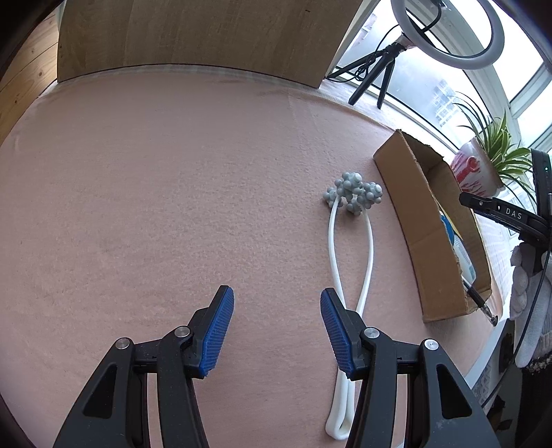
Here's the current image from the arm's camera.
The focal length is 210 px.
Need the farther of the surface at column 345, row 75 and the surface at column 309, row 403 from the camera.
The surface at column 345, row 75.

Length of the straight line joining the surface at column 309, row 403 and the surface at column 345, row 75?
64.9 cm.

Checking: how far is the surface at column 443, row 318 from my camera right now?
17.2 cm.

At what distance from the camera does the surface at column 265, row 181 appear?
19.6 cm.

